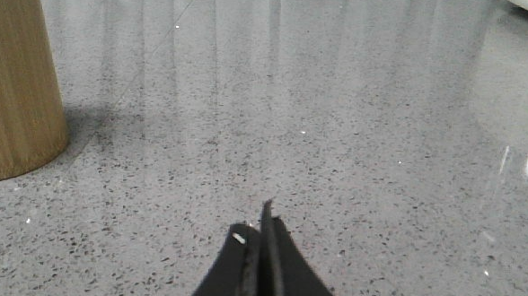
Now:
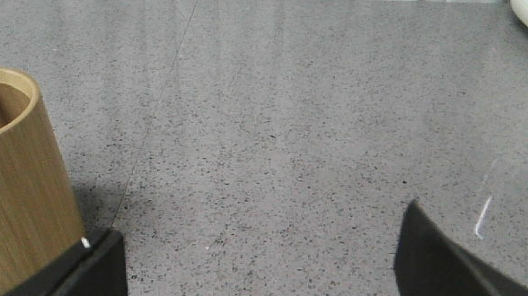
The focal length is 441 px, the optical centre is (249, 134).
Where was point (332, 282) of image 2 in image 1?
[335, 171]
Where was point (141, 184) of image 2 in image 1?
[130, 104]
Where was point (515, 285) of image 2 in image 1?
on the gripper
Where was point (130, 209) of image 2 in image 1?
[117, 120]
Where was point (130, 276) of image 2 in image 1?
[113, 165]
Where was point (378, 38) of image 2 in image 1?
[373, 20]
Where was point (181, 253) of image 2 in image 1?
[171, 150]
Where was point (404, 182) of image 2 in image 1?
[408, 106]
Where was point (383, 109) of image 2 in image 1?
[382, 61]
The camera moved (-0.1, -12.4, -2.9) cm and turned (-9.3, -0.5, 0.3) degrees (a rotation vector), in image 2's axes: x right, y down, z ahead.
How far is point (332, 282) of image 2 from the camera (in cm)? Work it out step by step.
Same point in image 1: (335, 171)
Lens distortion: small
Corrected for the turn = (335, 171) rotated by (9.3, 0.5, -0.3) degrees = (339, 99)
Disparity in y = 99 - 282 = -183 px
Pixels from centre = 99 - 134 = -35 px
Depth = (focal length * move down - pixels from centre * move ahead) / disparity = (441 * (-12.4) - (-35) * (-2.9)) / (-183) = (-5468.4 - 101.5) / (-183) = -5569.9 / (-183) = 30.4 cm
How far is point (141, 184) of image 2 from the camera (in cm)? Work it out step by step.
Same point in image 1: (130, 104)
Lens distortion: small
Corrected for the turn = (130, 104) rotated by (9.3, 0.5, -0.3) degrees = (131, 31)
Disparity in y = 31 - 184 = -153 px
Pixels from centre = 31 - 134 = -103 px
Depth = (focal length * move down - pixels from centre * move ahead) / disparity = (441 * (-12.4) - (-103) * (-2.9)) / (-153) = (-5468.4 - 298.7) / (-153) = -5767.1 / (-153) = 37.7 cm
